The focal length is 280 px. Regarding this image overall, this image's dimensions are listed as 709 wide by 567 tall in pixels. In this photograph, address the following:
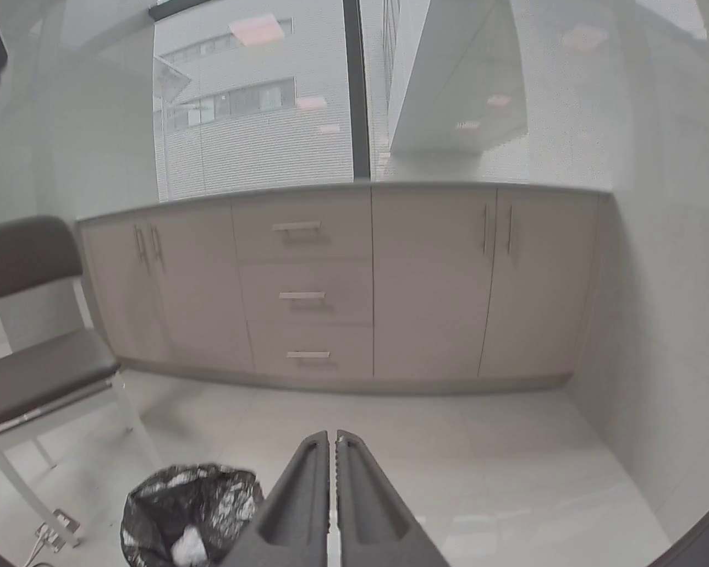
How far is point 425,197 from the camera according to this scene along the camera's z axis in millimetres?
800

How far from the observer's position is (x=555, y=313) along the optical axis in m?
0.871

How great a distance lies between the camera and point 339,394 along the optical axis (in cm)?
109.6

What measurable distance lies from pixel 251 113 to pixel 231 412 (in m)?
1.400

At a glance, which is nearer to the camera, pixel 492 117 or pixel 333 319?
pixel 333 319

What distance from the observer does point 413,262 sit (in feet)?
2.826

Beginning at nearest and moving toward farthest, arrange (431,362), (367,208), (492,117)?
(367,208)
(431,362)
(492,117)

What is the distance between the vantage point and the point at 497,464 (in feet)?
2.383

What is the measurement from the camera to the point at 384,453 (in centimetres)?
80.4

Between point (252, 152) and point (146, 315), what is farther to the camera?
point (252, 152)

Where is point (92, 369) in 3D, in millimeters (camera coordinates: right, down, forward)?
(-550, 184, 440)

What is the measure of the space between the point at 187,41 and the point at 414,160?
1453 millimetres

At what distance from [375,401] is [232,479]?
693mm

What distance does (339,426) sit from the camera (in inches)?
36.47

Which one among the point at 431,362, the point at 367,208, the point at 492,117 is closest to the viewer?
the point at 367,208

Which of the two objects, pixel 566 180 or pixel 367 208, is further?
pixel 566 180

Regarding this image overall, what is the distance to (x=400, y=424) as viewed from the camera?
92.9 centimetres

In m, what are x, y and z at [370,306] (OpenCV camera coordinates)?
(0.052, 0.074, 0.917)

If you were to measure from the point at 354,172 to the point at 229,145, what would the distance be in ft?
2.302

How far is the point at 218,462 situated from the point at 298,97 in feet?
5.146

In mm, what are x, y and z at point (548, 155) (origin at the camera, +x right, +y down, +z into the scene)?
(872, -562, 1077)

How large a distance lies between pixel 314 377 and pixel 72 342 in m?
0.802

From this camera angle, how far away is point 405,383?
1.033m
